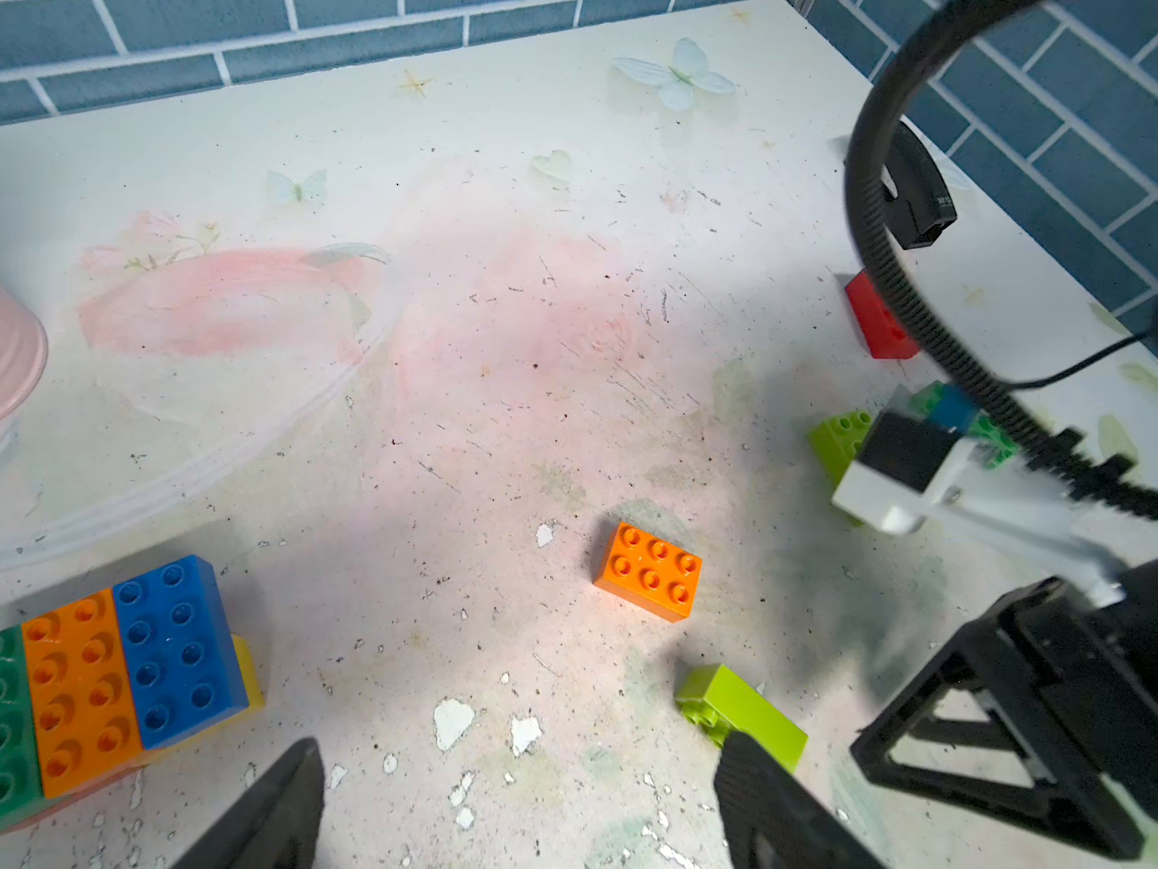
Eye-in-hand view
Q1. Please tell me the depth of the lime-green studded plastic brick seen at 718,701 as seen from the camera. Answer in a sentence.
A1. The picture puts the lime-green studded plastic brick seen at 718,701 at a depth of 0.226 m.

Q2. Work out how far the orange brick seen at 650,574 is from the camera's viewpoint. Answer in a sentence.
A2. From the viewpoint of this photo, the orange brick seen at 650,574 is 0.249 m away.

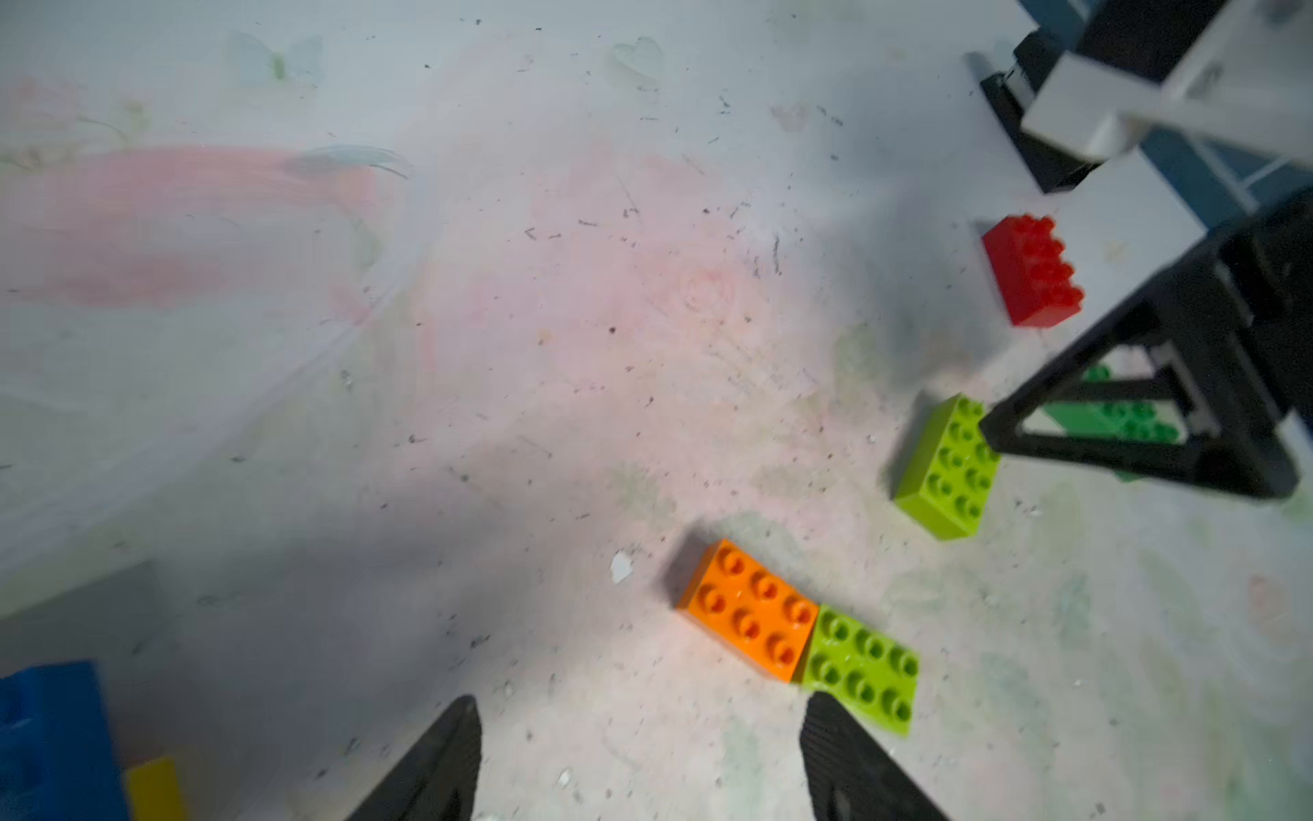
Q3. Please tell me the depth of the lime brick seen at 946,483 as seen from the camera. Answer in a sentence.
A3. The picture puts the lime brick seen at 946,483 at a depth of 0.214 m.

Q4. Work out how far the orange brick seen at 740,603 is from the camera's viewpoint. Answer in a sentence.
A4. From the viewpoint of this photo, the orange brick seen at 740,603 is 0.179 m away.

